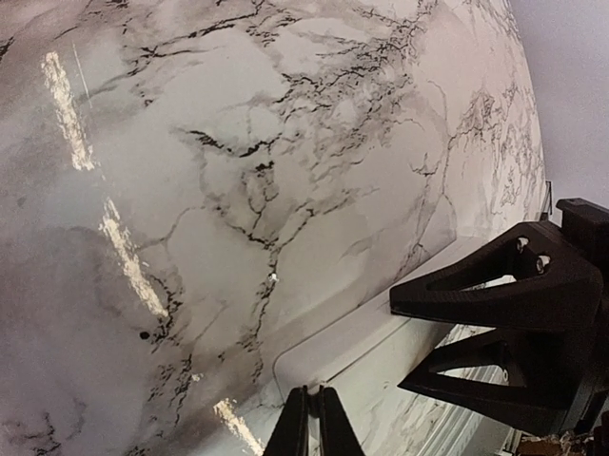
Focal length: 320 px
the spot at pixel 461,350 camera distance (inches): 5.5
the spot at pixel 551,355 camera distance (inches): 4.2
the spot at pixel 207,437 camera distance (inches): 3.5
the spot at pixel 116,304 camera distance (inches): 2.8
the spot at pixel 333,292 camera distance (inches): 4.8
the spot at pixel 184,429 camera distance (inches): 3.3
